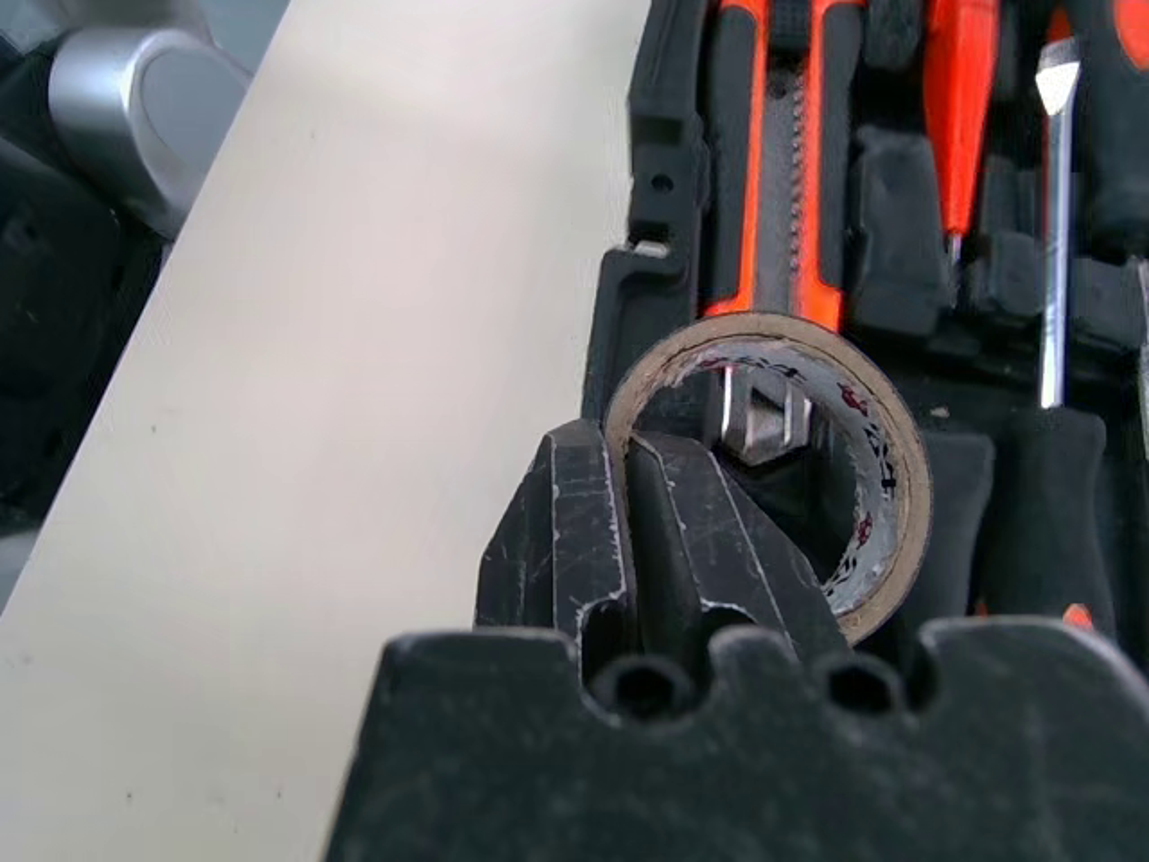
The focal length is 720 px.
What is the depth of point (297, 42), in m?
0.19
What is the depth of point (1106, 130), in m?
0.16
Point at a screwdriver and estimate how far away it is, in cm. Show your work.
Location: (959, 61)
Opposite edges: (926, 129), (983, 134)
Apparent span = √((983 − 926)² + (134 − 129)²) = 57 px
Physical span ≈ 1.2 cm
Distance from the camera = focal length × physical span ÷ apparent span = 720 × 1.2 ÷ 57 = 15.2 cm
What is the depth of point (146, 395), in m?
0.16
